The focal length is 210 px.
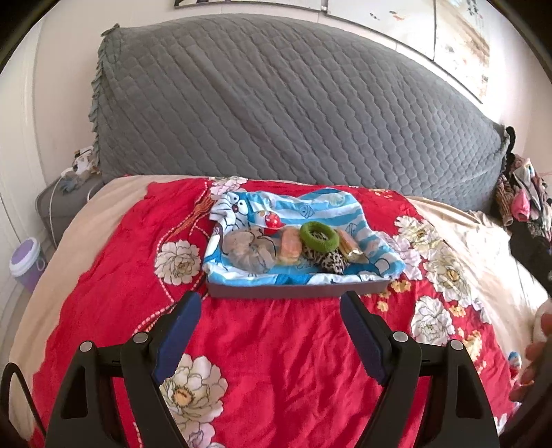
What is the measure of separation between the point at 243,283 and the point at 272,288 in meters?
0.044

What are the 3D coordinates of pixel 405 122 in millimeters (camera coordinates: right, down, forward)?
(489, -420, 590)

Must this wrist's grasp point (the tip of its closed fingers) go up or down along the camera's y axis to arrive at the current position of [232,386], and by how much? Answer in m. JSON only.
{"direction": "down", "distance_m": 0.148}

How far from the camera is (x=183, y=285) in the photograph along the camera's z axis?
319 millimetres

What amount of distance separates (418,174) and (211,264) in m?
0.847

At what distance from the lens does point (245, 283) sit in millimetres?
286

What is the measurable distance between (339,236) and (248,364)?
0.276 metres

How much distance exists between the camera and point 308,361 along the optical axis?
241 mm

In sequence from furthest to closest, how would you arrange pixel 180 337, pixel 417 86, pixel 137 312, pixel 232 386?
pixel 417 86, pixel 137 312, pixel 232 386, pixel 180 337

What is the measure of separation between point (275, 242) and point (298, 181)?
366 mm

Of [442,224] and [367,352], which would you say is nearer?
[367,352]

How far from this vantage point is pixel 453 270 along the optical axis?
0.357 metres

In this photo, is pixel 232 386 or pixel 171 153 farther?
pixel 171 153

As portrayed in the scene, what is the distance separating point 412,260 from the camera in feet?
1.273

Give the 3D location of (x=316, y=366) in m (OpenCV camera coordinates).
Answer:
(0.057, 0.170, 0.235)

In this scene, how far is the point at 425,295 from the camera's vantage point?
31.1cm

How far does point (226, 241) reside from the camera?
35.8cm

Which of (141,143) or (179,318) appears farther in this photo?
(141,143)

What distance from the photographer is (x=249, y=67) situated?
48.3 centimetres

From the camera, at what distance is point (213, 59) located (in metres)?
0.453

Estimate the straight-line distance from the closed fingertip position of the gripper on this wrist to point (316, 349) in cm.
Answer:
18.0

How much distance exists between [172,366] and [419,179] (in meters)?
0.956

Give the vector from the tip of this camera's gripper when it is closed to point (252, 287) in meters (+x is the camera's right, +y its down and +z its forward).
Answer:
(-0.029, 0.040, 0.170)

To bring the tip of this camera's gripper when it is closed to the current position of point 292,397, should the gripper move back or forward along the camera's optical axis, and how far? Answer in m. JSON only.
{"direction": "forward", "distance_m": 0.074}

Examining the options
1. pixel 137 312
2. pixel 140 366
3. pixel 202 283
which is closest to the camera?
pixel 140 366

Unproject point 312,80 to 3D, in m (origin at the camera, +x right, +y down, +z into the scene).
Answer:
(0.120, -0.478, 0.518)

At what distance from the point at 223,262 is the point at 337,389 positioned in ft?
0.860
